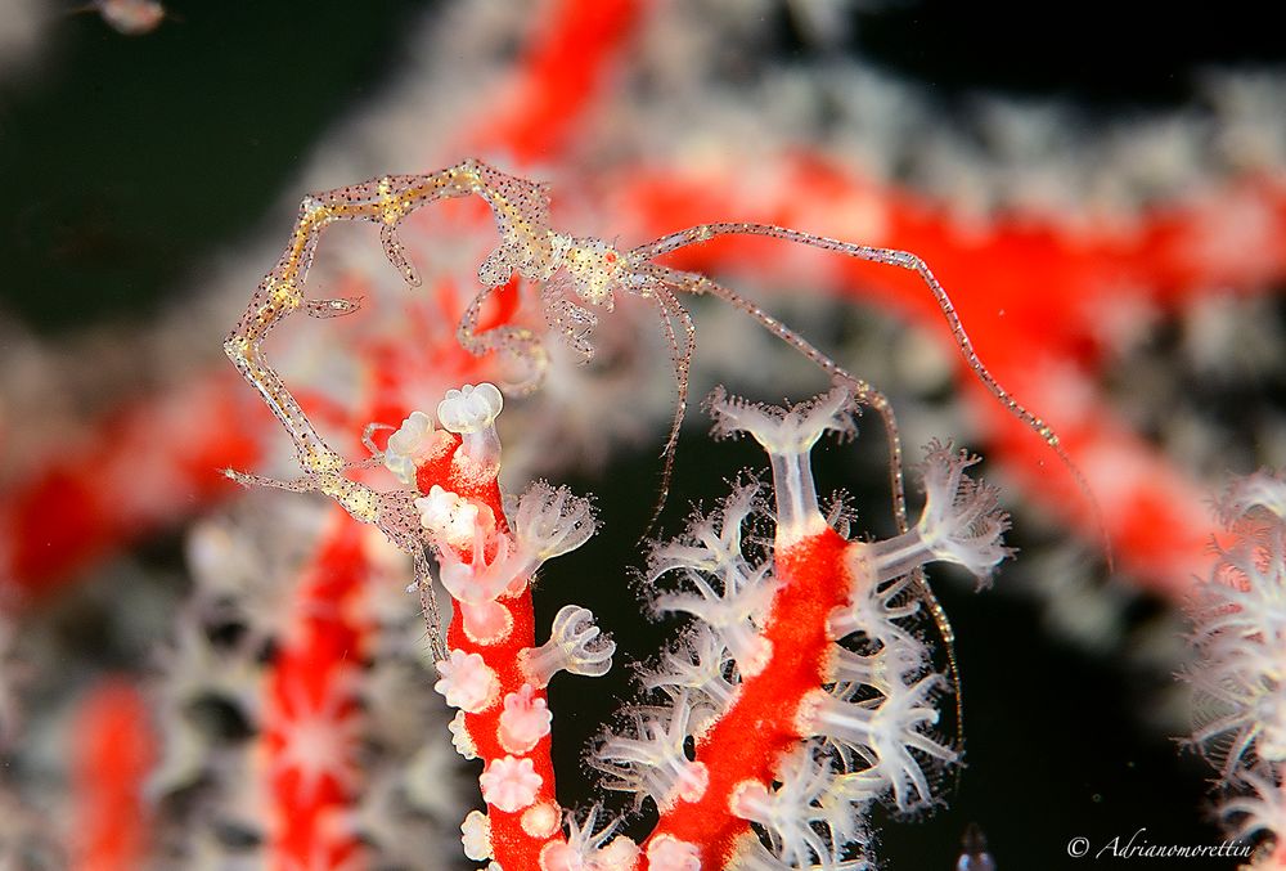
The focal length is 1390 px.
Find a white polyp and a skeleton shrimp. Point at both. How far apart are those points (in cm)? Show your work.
White polyp: pixel (787, 449), depth ≈ 2.4 cm
Skeleton shrimp: pixel (565, 313), depth ≈ 2.9 cm
Difference in the image plane ≈ 0.5 cm
Depth difference = 2.9 - 2.4 = 0.5 cm
Total distance = √(difference in the image plane² + depth difference²) = √(0.5² + 0.5²) = 0.7 cm
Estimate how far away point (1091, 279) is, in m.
0.031
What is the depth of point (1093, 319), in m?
0.031
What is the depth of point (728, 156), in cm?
3.1
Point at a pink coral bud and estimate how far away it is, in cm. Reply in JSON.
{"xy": [569, 649], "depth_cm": 2.5}
